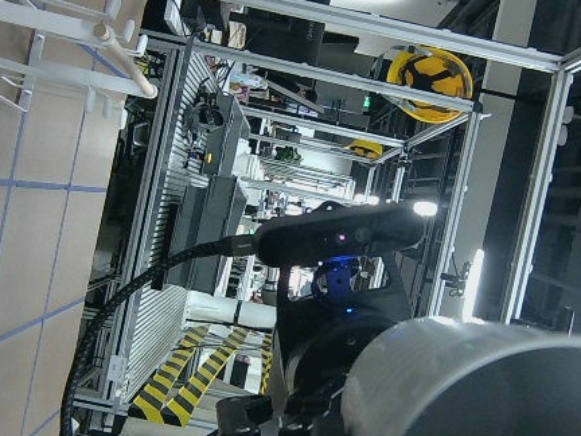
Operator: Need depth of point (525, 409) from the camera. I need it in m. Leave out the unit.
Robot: 0.191
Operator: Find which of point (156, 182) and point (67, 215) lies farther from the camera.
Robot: point (156, 182)
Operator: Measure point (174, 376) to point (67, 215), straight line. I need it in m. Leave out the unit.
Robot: 1.342
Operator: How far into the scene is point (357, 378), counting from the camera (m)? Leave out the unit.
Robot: 0.176
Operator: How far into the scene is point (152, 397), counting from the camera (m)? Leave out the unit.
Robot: 2.059
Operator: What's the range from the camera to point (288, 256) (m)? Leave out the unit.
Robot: 0.310
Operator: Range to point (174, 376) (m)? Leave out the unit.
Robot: 2.329
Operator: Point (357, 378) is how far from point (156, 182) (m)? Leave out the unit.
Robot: 1.773
